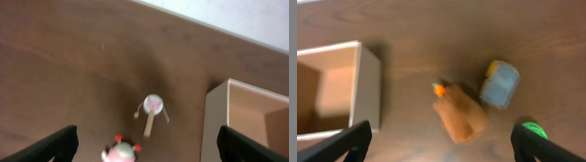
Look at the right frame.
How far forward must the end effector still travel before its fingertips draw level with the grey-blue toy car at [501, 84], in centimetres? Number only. 17.9
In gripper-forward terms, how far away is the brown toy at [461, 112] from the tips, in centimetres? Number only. 14.5
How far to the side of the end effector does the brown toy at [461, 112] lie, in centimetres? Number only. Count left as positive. -3.8
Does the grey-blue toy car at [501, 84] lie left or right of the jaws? right
